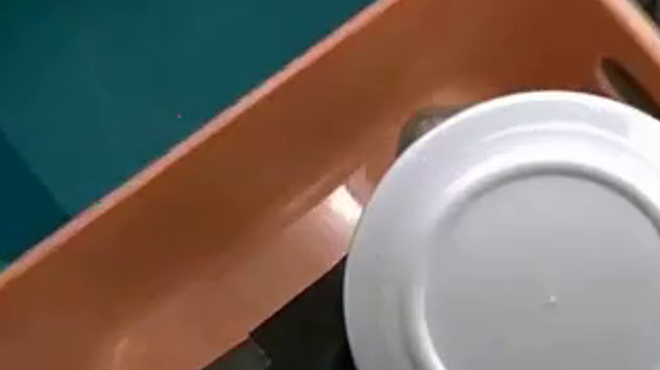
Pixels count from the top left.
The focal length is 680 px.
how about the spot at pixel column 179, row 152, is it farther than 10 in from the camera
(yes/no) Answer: no
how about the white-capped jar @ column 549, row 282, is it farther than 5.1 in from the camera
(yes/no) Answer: no
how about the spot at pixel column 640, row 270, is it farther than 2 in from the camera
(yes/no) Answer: yes
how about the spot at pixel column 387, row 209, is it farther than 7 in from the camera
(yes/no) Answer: no
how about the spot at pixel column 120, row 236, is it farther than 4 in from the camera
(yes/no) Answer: yes
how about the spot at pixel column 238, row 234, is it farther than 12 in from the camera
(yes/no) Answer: no
